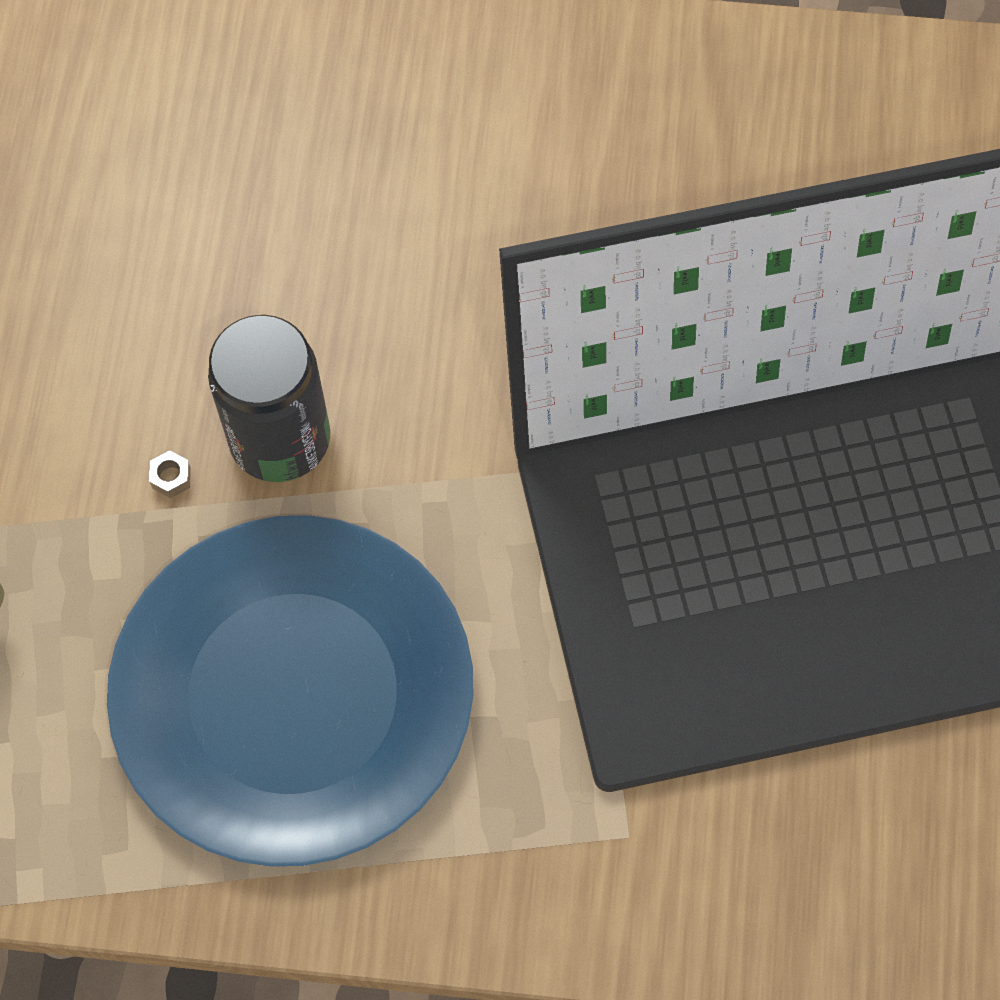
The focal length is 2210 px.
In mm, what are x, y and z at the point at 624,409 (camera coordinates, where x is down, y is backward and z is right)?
(-60, -1475, 83)

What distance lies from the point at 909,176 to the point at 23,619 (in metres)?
0.643

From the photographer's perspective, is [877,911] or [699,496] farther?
[699,496]

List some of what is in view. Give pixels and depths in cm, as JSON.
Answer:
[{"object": "jar", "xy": [269, 398], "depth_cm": 139.3}, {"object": "laptop", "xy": [767, 465], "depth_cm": 149.3}]

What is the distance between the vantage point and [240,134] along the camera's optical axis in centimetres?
161.1

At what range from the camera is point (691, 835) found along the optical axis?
1.411 m

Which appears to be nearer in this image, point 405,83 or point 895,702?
point 895,702

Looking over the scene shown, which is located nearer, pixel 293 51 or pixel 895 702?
pixel 895 702

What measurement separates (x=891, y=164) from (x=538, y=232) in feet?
0.856

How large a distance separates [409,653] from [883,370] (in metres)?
0.376

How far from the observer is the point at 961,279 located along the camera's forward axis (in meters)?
1.431

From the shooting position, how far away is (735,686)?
56.47 inches

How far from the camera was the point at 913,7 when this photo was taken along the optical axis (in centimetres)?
243.4

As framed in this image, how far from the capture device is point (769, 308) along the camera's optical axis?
1412 mm

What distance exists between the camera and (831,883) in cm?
139.8

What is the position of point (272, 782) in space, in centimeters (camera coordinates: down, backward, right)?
(18.2, -142.2, -14.6)

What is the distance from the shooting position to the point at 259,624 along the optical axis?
1463 millimetres

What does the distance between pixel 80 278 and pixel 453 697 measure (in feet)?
1.361
